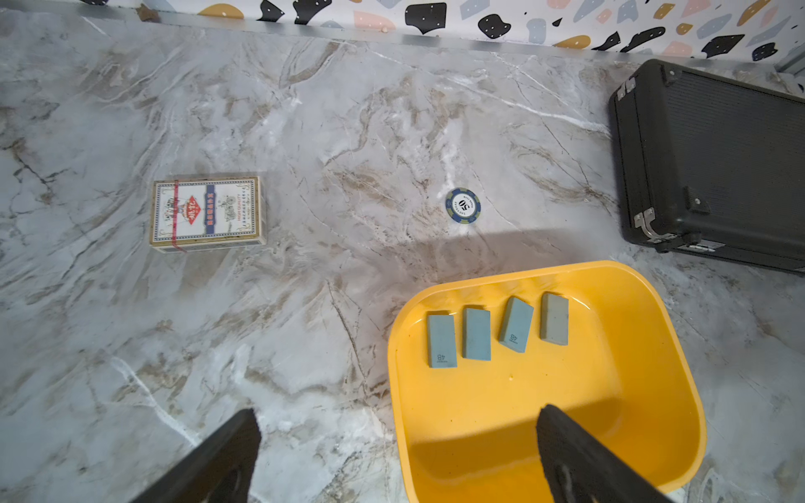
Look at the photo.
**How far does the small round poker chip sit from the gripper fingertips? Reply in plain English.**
Straight-line range from the fingertips to the small round poker chip: 25.2 cm.

